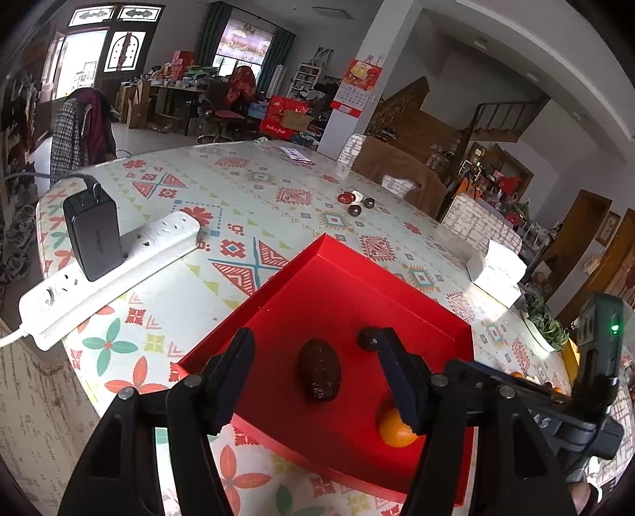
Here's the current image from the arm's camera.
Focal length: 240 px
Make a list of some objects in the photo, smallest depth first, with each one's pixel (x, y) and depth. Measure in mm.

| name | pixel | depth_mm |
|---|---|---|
| orange fruit | [394, 432] | 146 |
| dark brown oval object | [320, 370] | 170 |
| dark brown oval object | [366, 340] | 219 |
| red square tray | [330, 291] | 277 |
| white tissue box | [498, 273] | 434 |
| patterned chair | [464, 218] | 870 |
| red wall calendar | [356, 86] | 2039 |
| red cardboard box | [271, 125] | 2413 |

